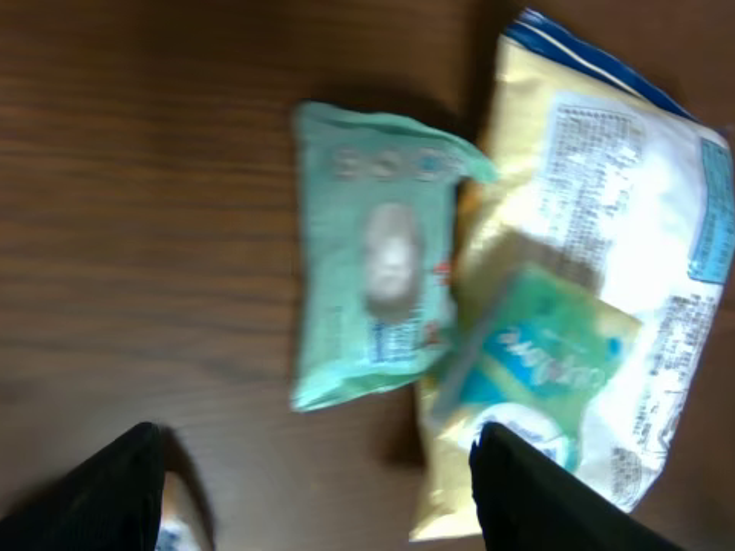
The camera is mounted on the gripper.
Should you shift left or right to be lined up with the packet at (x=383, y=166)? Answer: That's right.
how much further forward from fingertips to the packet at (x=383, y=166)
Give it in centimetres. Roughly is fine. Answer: Roughly 11 centimetres.
